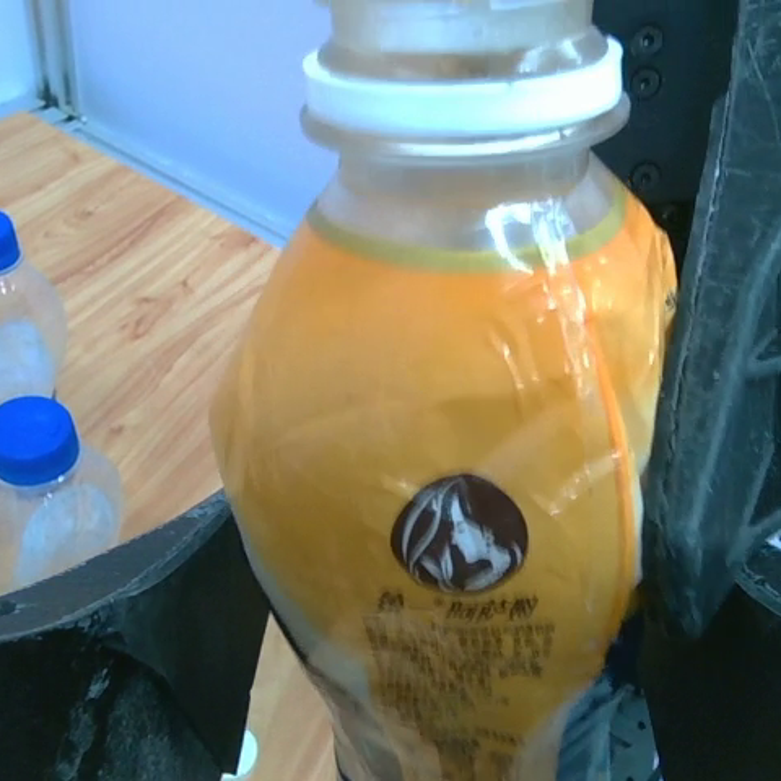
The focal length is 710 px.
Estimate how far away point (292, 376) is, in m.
0.08
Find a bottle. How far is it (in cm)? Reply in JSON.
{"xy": [433, 405], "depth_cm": 7.2}
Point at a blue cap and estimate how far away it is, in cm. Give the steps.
Pixel: (31, 443)
Opposite edges: (30, 397), (30, 485)
Span in pixels = 485 - 397 = 88 px
Physical span ≈ 3.3 cm
Distance = focal length × physical span / span in pixels = 710 × 3.3 / 88 = 26.6 cm
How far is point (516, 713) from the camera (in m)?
0.09
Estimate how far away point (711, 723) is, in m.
0.10
